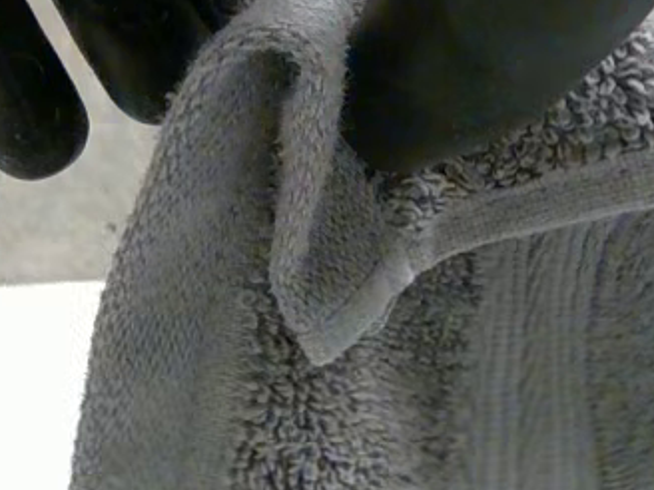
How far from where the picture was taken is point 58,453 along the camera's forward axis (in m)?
0.421

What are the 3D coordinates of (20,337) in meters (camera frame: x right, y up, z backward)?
(-0.223, -0.068, -0.564)

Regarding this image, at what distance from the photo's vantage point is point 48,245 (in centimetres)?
68.2

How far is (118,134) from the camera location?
2.266ft

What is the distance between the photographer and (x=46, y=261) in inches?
26.98

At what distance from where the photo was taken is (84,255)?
27.67 inches

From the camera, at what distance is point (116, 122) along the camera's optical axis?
687mm

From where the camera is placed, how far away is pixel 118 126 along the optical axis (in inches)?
27.12

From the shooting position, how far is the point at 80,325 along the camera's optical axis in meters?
0.602

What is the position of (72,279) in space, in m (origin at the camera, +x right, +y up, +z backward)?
(-0.231, -0.032, -0.701)

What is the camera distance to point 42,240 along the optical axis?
2.225 feet

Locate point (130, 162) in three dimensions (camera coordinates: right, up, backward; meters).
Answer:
(-0.181, 0.076, -0.704)
